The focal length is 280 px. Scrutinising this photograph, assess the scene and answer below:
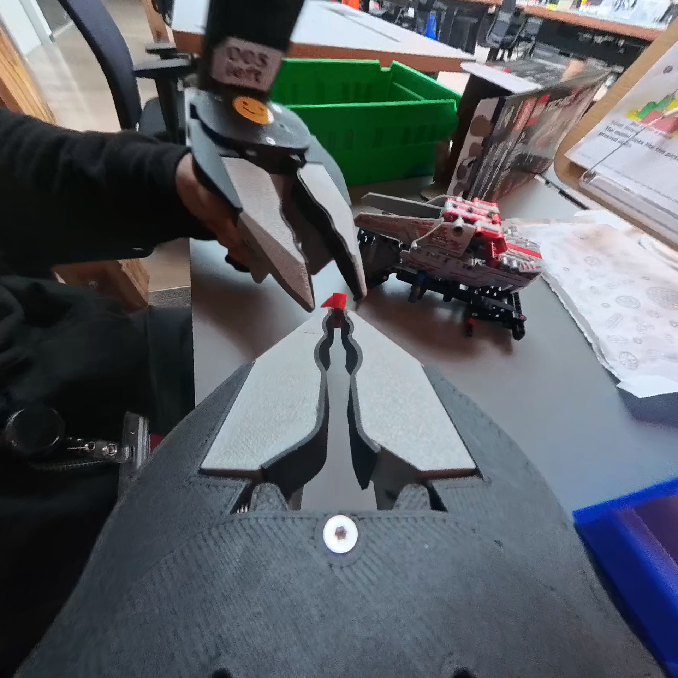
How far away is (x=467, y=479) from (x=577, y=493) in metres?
0.20

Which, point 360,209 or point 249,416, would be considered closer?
point 249,416

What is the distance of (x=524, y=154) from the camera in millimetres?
403

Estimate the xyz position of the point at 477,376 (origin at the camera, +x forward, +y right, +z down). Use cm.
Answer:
(24.7, 12.0, 3.2)

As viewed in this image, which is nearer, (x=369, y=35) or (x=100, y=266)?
(x=369, y=35)

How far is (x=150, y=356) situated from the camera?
0.33 meters

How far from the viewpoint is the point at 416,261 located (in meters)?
0.25

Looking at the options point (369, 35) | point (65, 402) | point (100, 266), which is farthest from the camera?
point (100, 266)

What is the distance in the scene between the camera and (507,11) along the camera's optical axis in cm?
354.6

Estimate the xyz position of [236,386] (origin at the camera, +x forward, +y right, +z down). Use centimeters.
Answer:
(8.7, -3.1, 1.4)

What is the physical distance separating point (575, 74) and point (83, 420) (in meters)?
0.67

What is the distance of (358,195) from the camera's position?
1.374ft

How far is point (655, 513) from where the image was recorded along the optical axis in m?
0.19

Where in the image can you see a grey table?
(516,396)

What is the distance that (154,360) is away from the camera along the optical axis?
0.33 meters

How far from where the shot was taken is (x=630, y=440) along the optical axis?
0.732 ft

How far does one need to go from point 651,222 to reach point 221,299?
453 mm

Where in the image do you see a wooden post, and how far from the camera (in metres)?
(22, 91), 0.656 metres

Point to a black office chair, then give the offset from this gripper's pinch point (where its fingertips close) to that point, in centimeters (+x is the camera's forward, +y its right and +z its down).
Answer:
(110,66), offset (71.2, -69.5, -81.5)

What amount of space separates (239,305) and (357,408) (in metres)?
0.22
